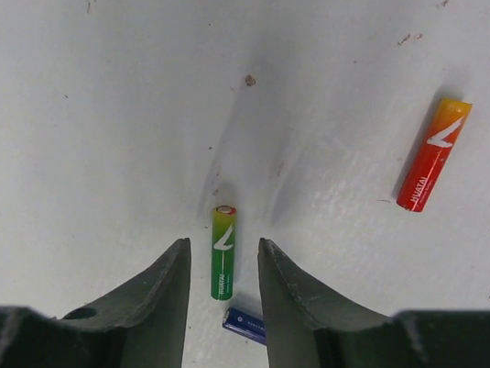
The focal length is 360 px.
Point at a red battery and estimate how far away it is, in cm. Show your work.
Pixel: (429, 155)
Endpoints: (406, 209), (457, 100)
Span in the image = sqrt((457 - 406)^2 + (209 - 100)^2) = 120 px
Physical span: about 4.2 cm
Distance = focal length * physical span / span in the image = 360 * 4.2 / 120 = 12.6 cm
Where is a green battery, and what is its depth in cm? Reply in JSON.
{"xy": [223, 252], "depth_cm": 15.4}
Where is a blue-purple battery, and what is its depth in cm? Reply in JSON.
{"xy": [244, 324], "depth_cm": 16.9}
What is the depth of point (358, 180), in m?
0.15
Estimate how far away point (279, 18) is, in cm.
12.7
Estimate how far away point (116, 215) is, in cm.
16.2
